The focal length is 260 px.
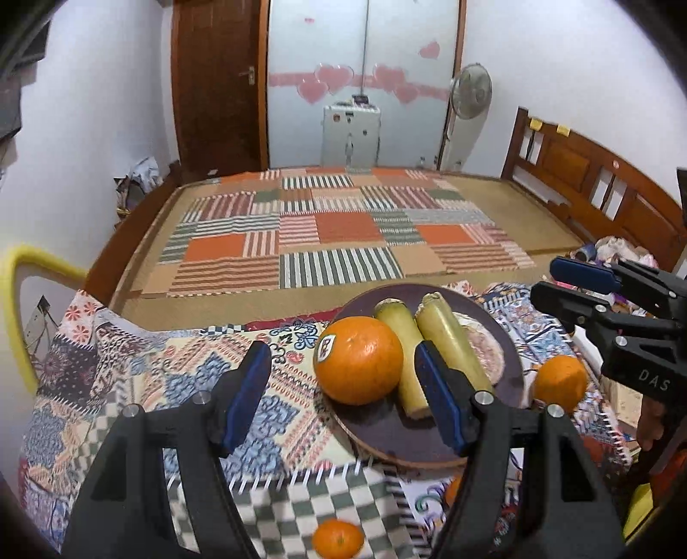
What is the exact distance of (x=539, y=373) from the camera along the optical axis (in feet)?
0.640

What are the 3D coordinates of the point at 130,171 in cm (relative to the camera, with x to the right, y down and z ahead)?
(-133.8, -65.8, 114.2)

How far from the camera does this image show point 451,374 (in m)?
0.088

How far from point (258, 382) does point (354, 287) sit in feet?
1.632

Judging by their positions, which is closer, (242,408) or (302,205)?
(242,408)

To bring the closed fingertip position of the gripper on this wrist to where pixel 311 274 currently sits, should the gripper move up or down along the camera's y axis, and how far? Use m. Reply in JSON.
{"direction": "up", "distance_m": 0.040}

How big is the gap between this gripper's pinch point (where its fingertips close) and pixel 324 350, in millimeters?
49

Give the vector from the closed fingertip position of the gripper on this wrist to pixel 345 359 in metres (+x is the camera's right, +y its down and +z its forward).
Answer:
(0.001, 0.019, 0.037)

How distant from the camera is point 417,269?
64.5cm

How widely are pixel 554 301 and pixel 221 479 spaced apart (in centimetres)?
16.9

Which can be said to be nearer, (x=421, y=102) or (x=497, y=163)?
(x=497, y=163)

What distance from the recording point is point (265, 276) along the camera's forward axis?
59.7 cm

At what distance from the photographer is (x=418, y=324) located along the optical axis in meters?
0.230

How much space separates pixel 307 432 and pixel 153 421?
0.154 meters

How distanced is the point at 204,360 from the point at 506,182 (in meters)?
1.766

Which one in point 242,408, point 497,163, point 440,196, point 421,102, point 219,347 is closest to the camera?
point 242,408

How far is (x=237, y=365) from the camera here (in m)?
0.231

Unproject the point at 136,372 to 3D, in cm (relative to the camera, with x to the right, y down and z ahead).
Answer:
(-22.5, 10.3, 20.6)

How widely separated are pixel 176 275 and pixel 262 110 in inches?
59.65

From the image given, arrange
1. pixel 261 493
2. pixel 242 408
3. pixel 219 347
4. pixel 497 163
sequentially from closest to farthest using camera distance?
pixel 242 408 → pixel 261 493 → pixel 219 347 → pixel 497 163

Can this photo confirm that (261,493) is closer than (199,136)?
Yes

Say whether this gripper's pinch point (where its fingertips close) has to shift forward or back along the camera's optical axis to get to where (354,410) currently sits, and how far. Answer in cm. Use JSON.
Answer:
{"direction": "forward", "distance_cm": 5.5}

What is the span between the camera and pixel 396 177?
1.151 metres

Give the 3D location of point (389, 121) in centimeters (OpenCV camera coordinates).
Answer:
(35.1, -122.2, 179.3)

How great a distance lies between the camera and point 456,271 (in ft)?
2.140

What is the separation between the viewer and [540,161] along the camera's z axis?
1.098 meters

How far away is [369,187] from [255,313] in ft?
2.379
